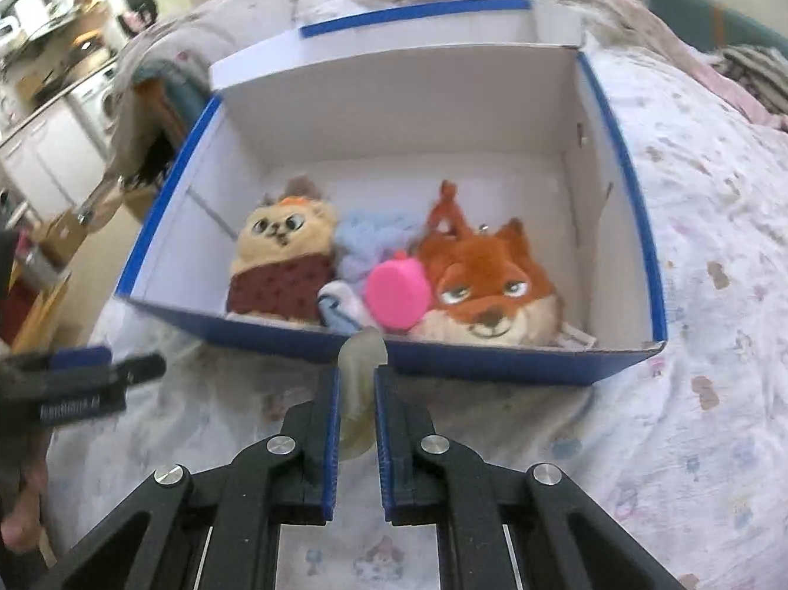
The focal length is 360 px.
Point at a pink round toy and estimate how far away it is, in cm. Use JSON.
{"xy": [397, 294], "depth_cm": 23.6}
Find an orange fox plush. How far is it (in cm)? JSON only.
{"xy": [493, 294], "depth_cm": 21.5}
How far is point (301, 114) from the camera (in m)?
0.33
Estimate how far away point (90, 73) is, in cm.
191.1
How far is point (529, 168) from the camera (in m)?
0.30
